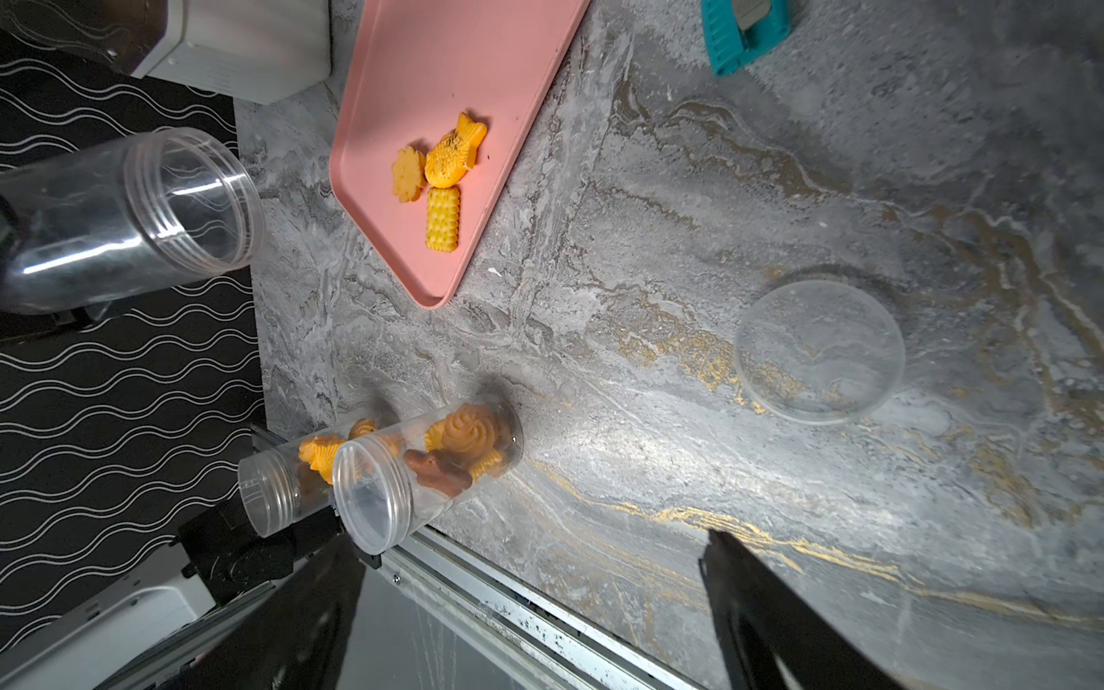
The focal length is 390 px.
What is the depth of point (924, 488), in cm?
16.9
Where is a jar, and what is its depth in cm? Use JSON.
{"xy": [408, 470], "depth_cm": 23.0}
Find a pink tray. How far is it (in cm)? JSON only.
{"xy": [443, 56], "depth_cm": 30.7}
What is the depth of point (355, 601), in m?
0.090
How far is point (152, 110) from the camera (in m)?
0.559
